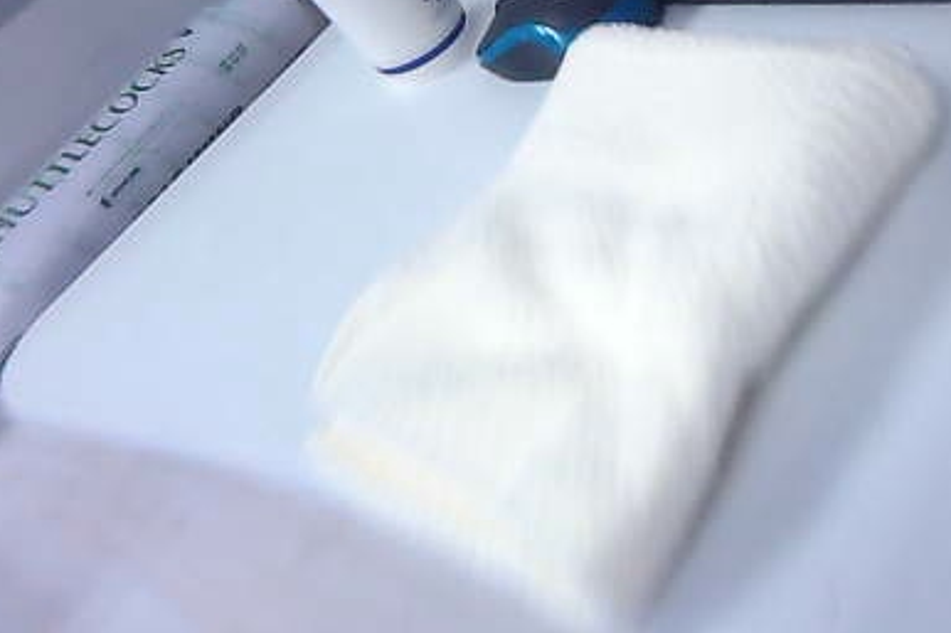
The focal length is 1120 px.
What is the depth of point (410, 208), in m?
0.502
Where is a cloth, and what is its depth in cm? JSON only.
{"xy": [533, 385], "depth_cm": 33.0}
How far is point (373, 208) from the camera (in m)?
0.516
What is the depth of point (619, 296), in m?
0.337
